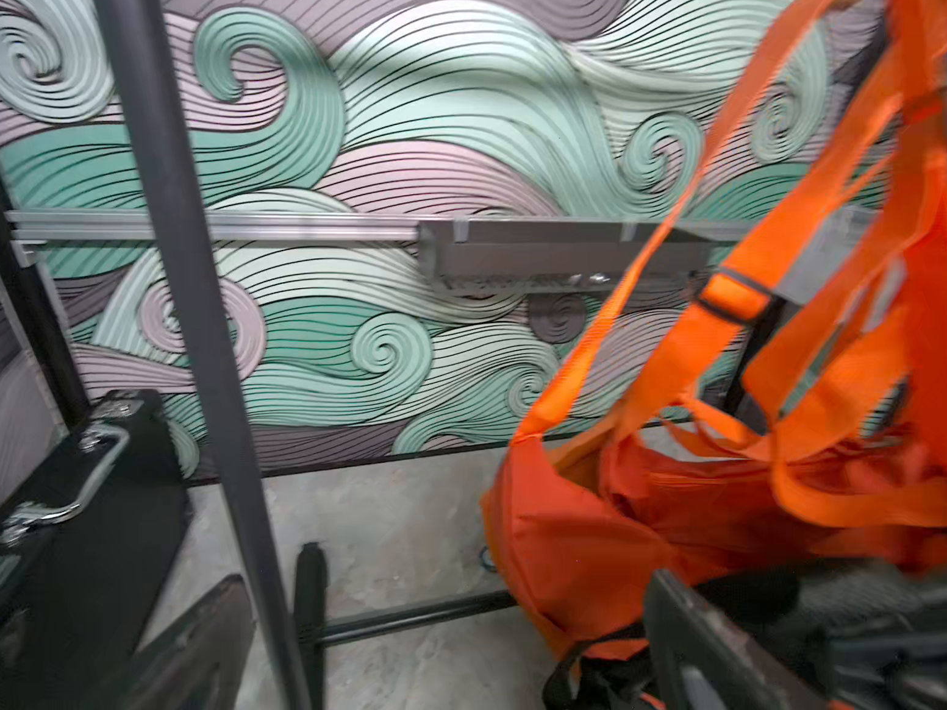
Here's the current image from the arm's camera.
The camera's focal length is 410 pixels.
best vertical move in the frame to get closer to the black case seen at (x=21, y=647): down
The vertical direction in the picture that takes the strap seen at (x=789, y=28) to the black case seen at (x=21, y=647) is down.
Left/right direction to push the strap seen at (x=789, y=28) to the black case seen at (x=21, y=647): left.
